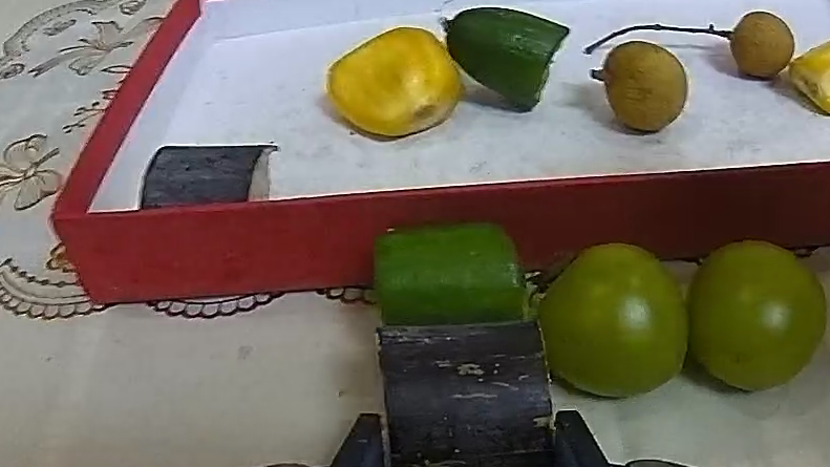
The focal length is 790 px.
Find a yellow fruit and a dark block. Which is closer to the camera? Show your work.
Yellow fruit: at (396, 84), depth: about 26.2 cm
Dark block: at (465, 391), depth: about 14.2 cm
Depths: 14.2 < 26.2
Answer: dark block
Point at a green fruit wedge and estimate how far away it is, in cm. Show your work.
Location: (501, 46)
Endpoints: (445, 24), (548, 70)
Size in the image = sqrt((548 - 445)^2 + (70 - 24)^2) = 113 px
Real size: about 4.0 cm
Depth = focal length * real size / size in the image = 790 * 4.0 / 113 = 28.0 cm
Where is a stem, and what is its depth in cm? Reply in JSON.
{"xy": [704, 32], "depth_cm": 32.5}
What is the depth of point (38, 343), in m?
0.21
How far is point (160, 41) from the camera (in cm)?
29.2
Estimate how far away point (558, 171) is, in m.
0.25
